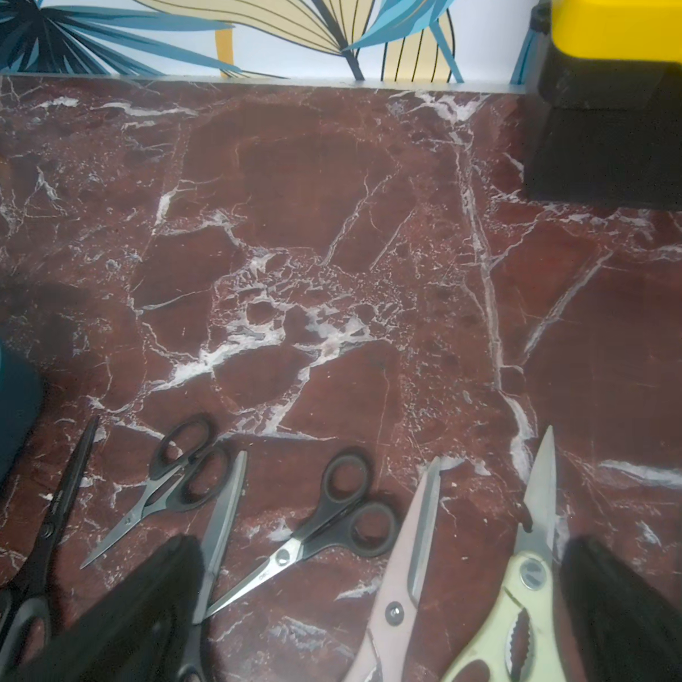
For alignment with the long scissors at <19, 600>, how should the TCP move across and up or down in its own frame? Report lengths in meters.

Shift 0.242m left and 0.174m down.

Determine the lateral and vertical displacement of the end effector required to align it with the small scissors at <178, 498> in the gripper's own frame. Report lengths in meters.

Go 0.141m left and 0.126m down.

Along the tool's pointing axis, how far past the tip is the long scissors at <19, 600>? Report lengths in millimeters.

91mm.

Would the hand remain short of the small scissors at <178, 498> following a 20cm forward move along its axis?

no

